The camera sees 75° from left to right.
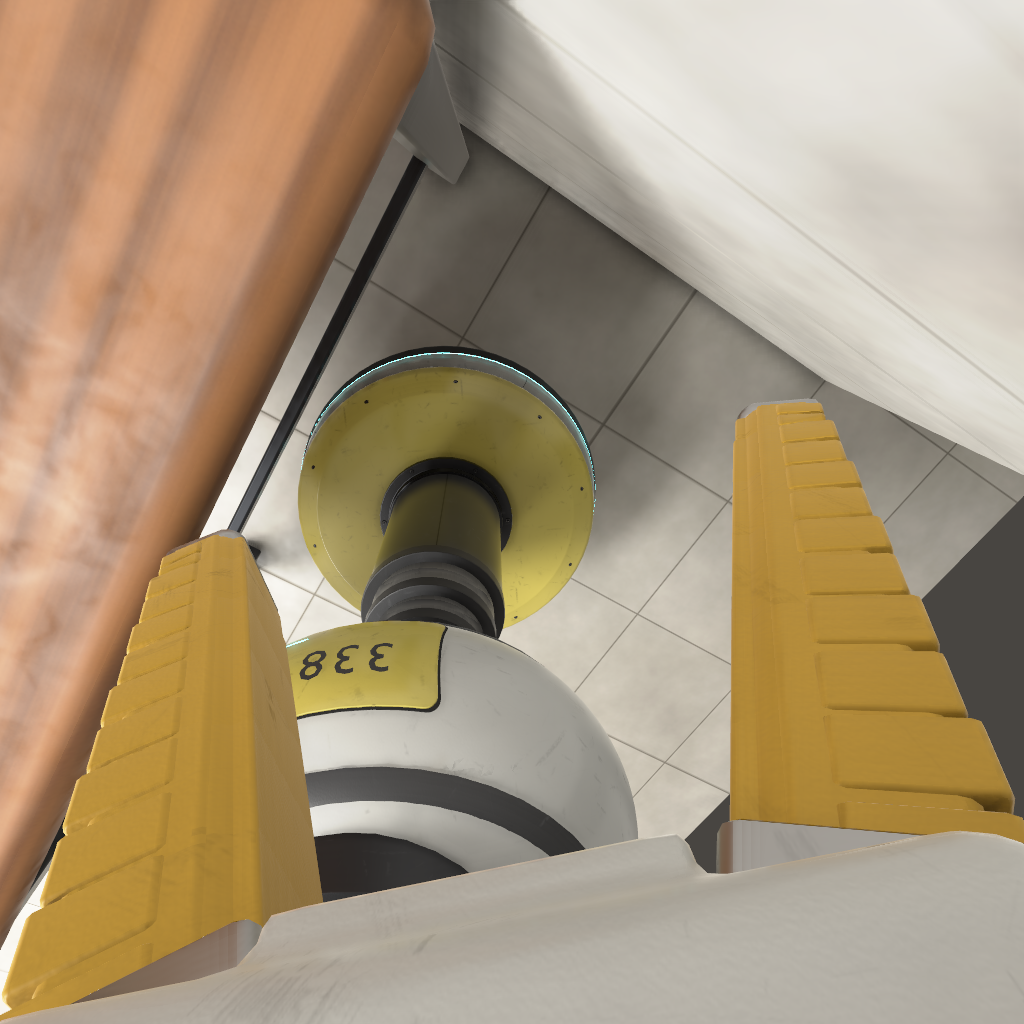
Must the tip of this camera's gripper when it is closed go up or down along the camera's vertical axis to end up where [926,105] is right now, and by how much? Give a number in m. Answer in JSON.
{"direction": "up", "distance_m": 0.120}

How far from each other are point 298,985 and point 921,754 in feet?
0.18

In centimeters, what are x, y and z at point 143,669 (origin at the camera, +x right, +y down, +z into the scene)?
(-6.1, 2.6, 10.9)

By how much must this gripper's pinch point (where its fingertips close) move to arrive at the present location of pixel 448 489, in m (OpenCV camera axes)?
(-0.082, -0.032, 0.722)

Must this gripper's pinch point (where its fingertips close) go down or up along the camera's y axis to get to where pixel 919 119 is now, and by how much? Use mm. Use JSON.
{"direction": "up", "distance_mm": 122}

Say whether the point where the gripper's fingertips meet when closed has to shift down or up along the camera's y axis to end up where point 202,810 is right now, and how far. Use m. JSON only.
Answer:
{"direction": "down", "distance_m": 0.034}

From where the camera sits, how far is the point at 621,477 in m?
1.27

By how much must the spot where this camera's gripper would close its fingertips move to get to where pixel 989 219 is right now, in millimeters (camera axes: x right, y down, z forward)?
(173, -105, 66)

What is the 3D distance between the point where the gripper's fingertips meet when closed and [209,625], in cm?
7.3

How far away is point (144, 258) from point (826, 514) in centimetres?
34.7

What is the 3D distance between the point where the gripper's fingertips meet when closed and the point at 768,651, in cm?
9.6

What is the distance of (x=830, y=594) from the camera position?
0.283 ft

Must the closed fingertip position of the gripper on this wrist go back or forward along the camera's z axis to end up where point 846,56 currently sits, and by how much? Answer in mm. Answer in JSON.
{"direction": "forward", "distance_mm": 27}

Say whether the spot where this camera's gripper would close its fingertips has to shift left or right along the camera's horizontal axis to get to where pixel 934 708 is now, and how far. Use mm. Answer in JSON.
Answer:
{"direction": "right", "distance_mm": 46}

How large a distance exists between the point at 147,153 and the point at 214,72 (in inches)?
1.93

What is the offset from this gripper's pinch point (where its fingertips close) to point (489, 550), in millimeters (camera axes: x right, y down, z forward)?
(-23, 45, 630)

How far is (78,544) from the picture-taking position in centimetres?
39.0

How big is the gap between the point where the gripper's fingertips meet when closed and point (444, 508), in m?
0.67

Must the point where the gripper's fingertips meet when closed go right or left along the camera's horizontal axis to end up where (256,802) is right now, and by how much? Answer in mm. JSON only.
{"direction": "left", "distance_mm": 27}

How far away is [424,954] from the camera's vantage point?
4.6cm
